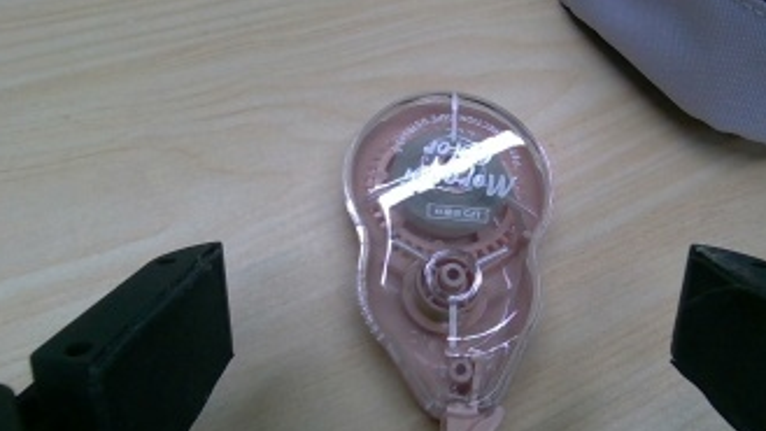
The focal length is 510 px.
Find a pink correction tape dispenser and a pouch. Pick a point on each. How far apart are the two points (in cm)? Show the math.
Pink correction tape dispenser: at (445, 164), depth ≈ 12.7 cm
Pouch: at (762, 38), depth ≈ 12.3 cm
Offset across the image ≈ 8.4 cm
Depth offset = 12.7 − 12.3 = 0.4 cm
Total distance = √(offset across the image² + depth offset²) = √(8.4² + 0.4²) = 8.4 cm
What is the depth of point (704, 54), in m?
0.136
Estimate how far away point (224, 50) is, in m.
0.156
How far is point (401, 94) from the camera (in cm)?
15.4
